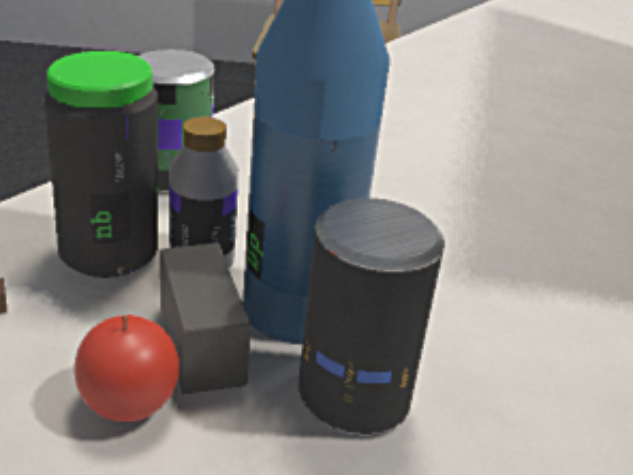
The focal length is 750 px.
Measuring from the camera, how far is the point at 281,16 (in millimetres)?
412

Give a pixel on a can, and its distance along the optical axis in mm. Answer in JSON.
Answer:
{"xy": [368, 313], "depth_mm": 397}

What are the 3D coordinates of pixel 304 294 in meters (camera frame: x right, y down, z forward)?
(-0.008, 0.035, 0.483)

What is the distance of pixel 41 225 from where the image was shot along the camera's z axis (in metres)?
0.586

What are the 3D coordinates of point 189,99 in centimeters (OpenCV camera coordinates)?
(-10.3, -11.3, 60.1)

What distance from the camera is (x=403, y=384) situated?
43.3 centimetres

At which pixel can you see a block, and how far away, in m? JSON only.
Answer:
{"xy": [204, 319], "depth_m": 0.438}

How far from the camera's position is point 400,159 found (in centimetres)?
74.3

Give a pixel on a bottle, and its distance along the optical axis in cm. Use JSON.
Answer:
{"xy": [204, 189], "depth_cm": 51.3}

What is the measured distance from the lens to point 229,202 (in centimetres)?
53.1

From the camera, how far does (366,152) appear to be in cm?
44.4

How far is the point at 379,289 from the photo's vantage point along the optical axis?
38.9 cm

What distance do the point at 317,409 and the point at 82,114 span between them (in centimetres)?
23.1

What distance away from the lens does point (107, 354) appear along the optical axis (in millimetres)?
403

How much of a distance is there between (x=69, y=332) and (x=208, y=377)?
0.347 ft

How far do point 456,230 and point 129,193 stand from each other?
0.915 ft
